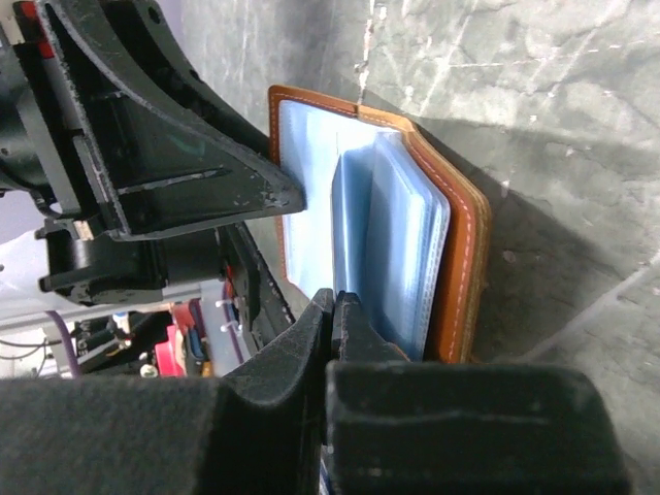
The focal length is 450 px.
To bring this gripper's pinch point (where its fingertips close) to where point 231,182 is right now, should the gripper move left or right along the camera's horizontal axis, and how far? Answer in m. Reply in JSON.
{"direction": "left", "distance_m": 0.048}

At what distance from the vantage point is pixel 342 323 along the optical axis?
0.11 metres

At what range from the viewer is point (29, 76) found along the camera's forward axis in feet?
0.60

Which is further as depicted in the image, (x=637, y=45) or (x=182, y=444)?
(x=637, y=45)

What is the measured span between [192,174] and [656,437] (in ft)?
0.62

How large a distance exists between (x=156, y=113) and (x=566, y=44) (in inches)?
6.07

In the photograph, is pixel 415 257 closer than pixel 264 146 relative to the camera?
Yes

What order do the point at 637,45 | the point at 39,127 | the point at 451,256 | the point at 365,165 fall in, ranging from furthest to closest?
the point at 39,127 → the point at 365,165 → the point at 451,256 → the point at 637,45

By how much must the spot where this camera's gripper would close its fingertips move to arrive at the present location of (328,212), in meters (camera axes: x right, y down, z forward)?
(-0.004, -0.032, 0.039)

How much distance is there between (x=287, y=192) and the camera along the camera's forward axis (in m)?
0.21

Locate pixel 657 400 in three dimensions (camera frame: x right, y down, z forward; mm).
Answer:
(65, 30, 84)

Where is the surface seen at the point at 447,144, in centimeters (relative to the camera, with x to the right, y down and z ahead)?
(3.5, -3.1, 13.2)

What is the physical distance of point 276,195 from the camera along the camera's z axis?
206 mm

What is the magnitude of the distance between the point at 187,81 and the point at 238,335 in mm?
336

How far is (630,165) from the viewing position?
83 mm

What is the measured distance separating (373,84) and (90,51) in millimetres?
108

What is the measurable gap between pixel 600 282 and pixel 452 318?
0.04m

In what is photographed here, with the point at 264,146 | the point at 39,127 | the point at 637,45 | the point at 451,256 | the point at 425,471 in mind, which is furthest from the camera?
the point at 264,146

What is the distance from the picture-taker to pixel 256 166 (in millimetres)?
201

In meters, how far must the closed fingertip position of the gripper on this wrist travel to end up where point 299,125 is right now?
0.08

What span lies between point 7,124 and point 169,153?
7.2 centimetres

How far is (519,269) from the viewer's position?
0.11 meters

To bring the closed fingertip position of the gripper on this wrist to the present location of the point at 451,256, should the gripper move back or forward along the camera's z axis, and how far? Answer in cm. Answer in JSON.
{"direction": "back", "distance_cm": 3.6}

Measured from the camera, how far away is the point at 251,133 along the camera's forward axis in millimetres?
222

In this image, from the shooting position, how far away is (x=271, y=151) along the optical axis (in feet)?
0.71

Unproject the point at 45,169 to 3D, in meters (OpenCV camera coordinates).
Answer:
(-0.121, -0.033, 0.197)

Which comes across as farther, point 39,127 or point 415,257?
point 39,127
